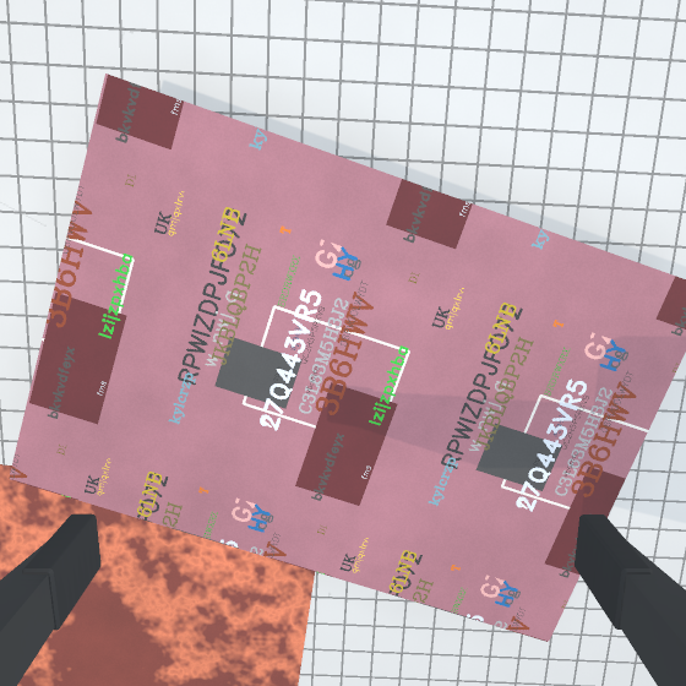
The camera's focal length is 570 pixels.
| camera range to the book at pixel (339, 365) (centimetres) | 23.1 |
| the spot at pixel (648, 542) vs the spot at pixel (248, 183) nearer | spot at pixel (248, 183) |
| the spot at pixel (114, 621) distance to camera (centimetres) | 29.1 |
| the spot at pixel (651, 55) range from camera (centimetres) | 23.9 |
